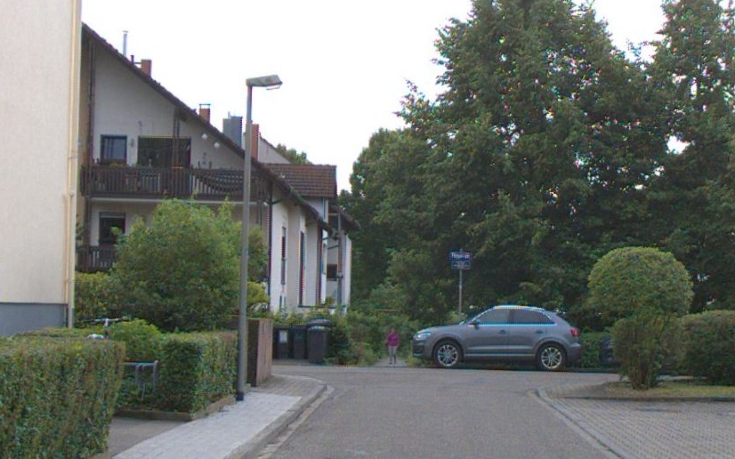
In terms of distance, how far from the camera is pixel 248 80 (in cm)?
2120

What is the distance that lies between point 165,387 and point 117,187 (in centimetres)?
3787

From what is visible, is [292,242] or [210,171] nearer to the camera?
[210,171]

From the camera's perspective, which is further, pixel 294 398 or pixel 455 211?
pixel 455 211

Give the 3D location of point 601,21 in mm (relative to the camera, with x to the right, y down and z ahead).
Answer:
(6869, -5807, 42080)

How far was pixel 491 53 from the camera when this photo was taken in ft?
135

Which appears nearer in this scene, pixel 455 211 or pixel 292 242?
pixel 455 211

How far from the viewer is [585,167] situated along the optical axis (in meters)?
40.9

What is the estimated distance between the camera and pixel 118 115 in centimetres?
5438

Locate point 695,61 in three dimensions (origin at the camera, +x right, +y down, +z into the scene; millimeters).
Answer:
(9457, -4611, 41268)

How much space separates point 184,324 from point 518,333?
16063 millimetres

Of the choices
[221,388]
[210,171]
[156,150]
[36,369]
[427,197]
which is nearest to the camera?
[36,369]

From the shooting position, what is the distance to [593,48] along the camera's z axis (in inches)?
1610

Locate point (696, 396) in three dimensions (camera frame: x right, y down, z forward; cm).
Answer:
(580, 279, 2498)

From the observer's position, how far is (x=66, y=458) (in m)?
10.8

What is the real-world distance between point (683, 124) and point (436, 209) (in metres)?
7.39

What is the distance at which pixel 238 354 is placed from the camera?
20877 mm

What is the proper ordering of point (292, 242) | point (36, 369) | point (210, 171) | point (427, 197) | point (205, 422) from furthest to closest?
point (292, 242)
point (210, 171)
point (427, 197)
point (205, 422)
point (36, 369)

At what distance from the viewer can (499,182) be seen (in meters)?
40.5

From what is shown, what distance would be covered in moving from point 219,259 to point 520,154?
19.0 m

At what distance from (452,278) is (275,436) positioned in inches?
1101

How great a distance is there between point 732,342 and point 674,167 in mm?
13386

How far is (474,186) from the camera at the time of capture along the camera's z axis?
3950 cm
